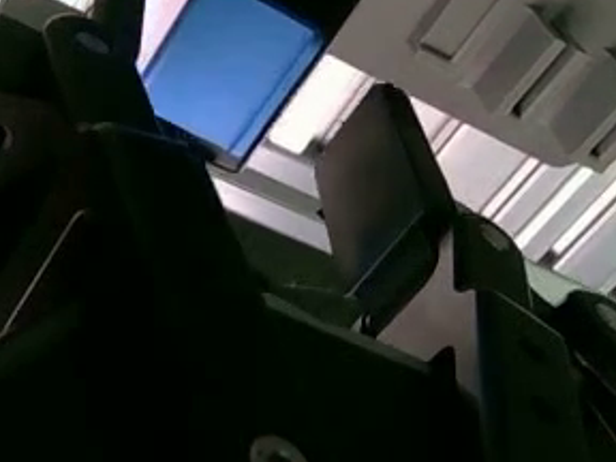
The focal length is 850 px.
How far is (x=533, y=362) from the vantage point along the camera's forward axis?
9.7cm

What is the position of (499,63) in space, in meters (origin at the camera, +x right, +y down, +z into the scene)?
(0.066, -0.059, 0.301)

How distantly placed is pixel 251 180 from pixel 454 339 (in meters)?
0.246

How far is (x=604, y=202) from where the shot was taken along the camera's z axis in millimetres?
366

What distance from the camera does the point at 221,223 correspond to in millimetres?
87

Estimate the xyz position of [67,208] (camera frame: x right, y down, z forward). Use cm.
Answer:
(-2.6, -0.2, 9.1)

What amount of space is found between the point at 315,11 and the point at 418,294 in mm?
46

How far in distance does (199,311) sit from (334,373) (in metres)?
0.019

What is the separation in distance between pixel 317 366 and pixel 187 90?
0.206ft

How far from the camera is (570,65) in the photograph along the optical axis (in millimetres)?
289

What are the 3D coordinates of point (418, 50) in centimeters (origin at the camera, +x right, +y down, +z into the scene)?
(3.8, -6.3, 29.5)

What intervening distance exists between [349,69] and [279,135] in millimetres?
38

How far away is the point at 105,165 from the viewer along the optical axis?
0.282 ft

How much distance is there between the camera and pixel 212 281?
79 mm

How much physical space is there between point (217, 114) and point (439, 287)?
0.047 meters

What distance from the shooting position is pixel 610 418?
116mm

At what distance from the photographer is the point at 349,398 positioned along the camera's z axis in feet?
0.286

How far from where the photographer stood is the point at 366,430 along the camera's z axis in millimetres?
84
